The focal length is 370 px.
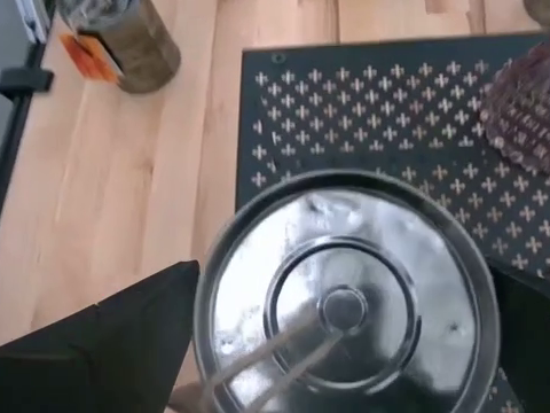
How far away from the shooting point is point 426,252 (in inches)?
3.88

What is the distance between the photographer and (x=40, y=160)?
39.9 centimetres

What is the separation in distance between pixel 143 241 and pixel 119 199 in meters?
0.052

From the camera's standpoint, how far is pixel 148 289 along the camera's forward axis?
0.081m

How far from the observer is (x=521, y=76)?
17.2 centimetres

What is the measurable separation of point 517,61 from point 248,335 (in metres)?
0.191

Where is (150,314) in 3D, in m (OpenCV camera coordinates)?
(-0.025, 0.022, 0.078)

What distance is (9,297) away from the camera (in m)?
0.355

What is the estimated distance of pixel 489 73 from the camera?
0.203 meters

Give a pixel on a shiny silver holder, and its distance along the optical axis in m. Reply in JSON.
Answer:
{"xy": [343, 301], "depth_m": 0.098}

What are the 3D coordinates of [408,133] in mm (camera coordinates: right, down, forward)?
(73, -40, 199)

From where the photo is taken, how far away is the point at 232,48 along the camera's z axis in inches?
16.05

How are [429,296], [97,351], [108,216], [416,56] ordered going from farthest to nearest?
1. [108,216]
2. [416,56]
3. [429,296]
4. [97,351]

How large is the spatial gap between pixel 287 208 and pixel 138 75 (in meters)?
0.331

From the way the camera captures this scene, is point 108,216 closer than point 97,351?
No

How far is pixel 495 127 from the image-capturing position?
0.185 m

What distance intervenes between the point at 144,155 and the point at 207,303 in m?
0.310

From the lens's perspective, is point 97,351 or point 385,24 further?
point 385,24
